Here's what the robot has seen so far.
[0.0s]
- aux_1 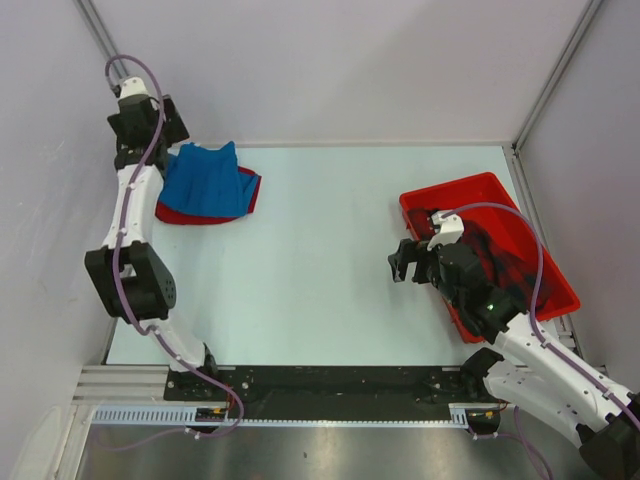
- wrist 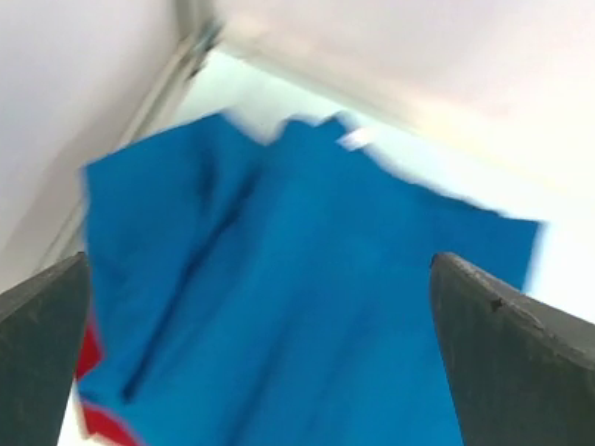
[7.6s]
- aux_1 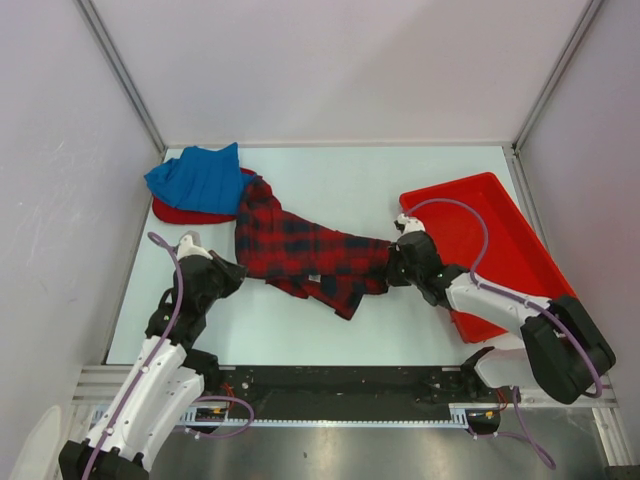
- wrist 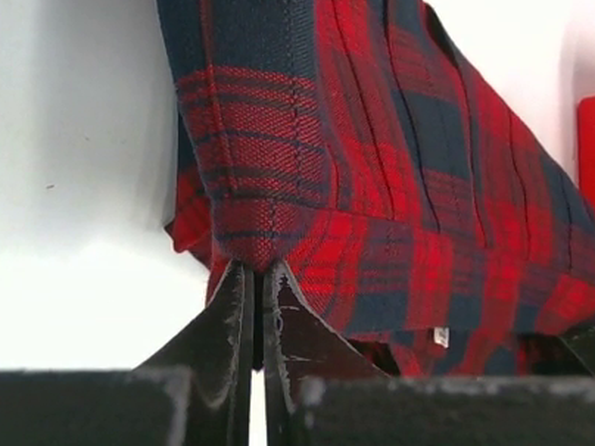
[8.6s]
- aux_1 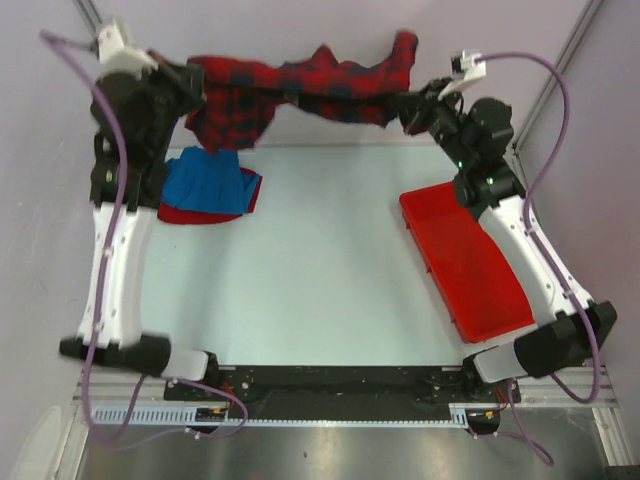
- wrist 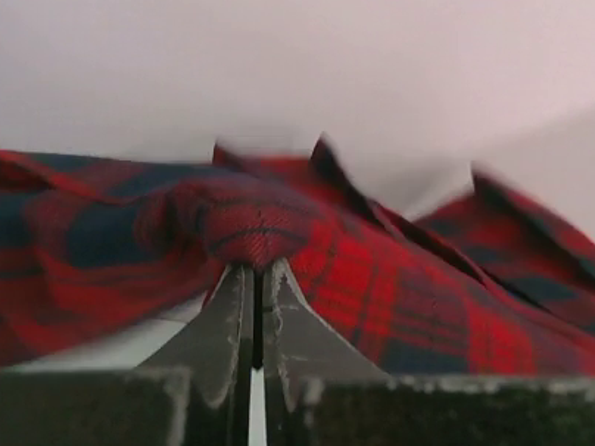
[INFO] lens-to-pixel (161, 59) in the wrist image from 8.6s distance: 49cm
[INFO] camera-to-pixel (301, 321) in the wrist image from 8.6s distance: 10cm
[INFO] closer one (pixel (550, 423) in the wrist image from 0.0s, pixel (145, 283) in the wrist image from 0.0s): pixel (550, 423) in the wrist image from 0.0s
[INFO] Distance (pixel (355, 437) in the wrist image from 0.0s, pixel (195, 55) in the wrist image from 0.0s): 33cm
